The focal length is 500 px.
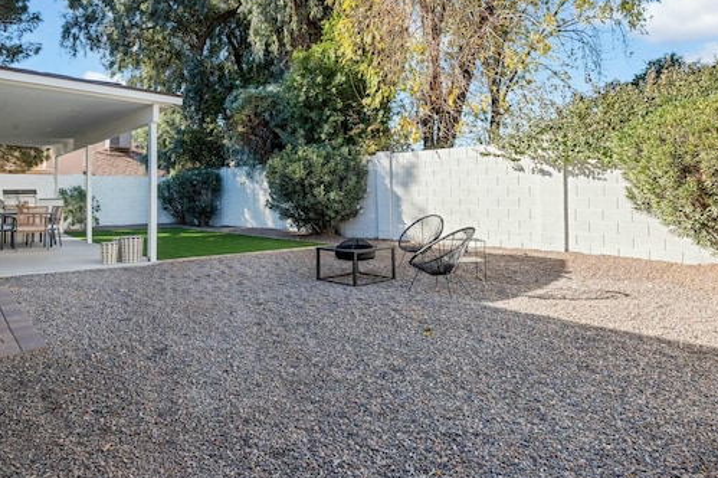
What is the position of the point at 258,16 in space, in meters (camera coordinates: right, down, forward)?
(-2.97, -6.55, 14.31)

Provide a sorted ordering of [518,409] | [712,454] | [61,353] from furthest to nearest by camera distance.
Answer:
[61,353] > [518,409] > [712,454]

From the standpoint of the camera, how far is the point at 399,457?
2432 mm

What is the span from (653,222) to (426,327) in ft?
16.7

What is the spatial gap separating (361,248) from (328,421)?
4.17m

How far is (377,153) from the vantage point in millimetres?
12316

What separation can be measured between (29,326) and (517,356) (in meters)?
4.35

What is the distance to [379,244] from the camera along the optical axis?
1135 cm

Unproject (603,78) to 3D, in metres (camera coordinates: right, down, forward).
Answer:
(4.91, -3.24, 10.06)

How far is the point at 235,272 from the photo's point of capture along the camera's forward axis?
25.7 ft

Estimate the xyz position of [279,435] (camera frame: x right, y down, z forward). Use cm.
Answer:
(-41, 102, 263)

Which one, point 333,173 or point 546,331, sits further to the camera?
point 333,173

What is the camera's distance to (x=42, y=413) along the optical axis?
2829 mm

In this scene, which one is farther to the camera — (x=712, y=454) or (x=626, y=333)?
(x=626, y=333)

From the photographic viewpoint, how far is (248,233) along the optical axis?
14764 millimetres

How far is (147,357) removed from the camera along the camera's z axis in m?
3.82

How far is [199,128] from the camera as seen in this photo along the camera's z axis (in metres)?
18.1

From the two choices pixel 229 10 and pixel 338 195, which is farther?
pixel 229 10

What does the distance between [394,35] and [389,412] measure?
9033 mm

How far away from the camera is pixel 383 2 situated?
10.2m

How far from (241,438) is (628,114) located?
317 inches

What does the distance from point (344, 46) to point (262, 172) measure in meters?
5.66

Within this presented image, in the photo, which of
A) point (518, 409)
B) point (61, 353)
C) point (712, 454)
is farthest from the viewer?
point (61, 353)
